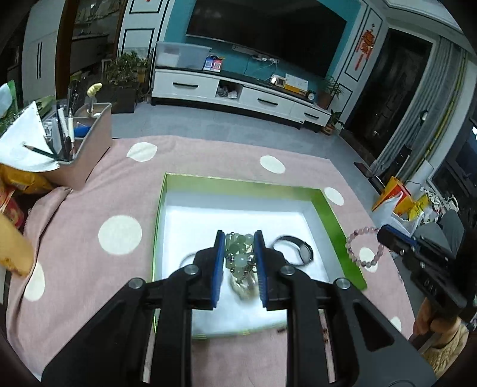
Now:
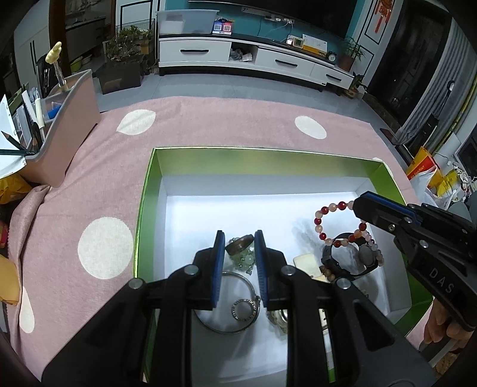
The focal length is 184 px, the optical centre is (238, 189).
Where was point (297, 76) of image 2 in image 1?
[276, 114]
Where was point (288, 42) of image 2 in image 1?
[272, 81]
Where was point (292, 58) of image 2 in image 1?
[273, 97]
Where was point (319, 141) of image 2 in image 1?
[277, 175]
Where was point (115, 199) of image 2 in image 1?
[129, 204]
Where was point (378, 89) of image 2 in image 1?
[356, 124]
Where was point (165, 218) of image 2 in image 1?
[165, 218]
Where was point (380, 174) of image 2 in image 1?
[320, 199]
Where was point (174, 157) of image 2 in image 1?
[176, 179]
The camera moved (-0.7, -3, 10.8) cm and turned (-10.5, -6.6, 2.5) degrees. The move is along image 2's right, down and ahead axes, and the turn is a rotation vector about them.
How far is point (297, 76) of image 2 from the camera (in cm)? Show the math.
In image 1: (276, 114)
Lens distortion: too large to triangulate
Estimated depth ≈ 149.7 cm
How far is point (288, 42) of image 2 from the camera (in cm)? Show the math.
In image 1: (272, 81)
Lens distortion: too large to triangulate
Estimated depth ≈ 137.6 cm
